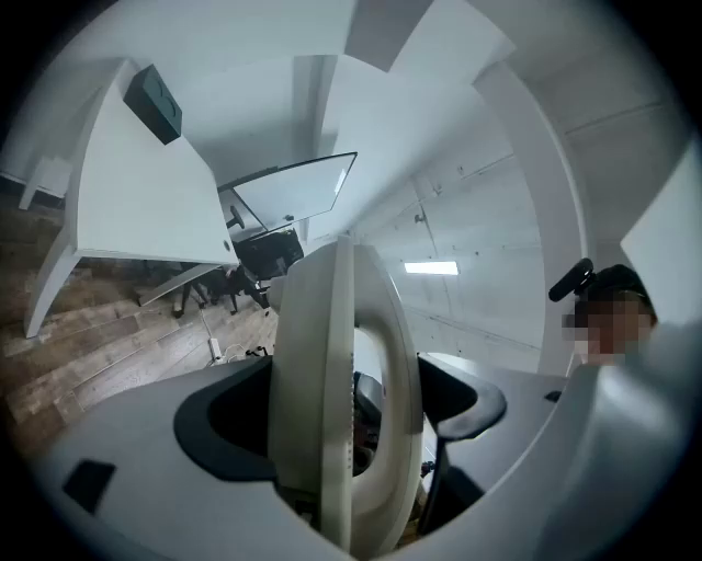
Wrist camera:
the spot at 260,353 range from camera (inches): 81.1
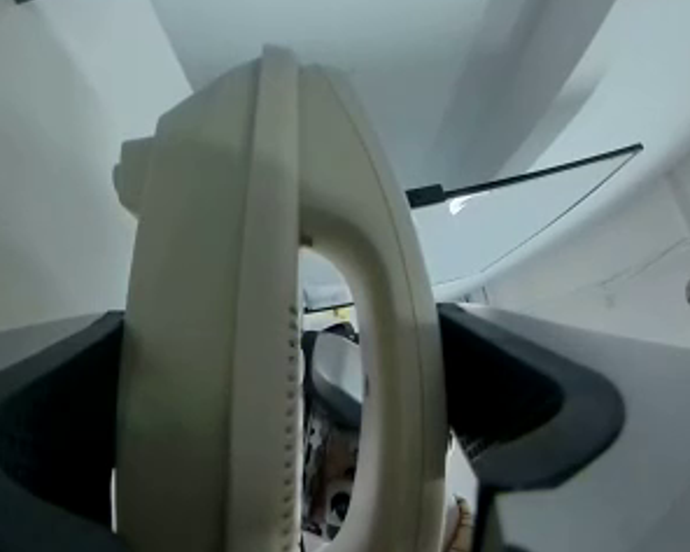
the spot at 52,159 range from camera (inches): 6.1
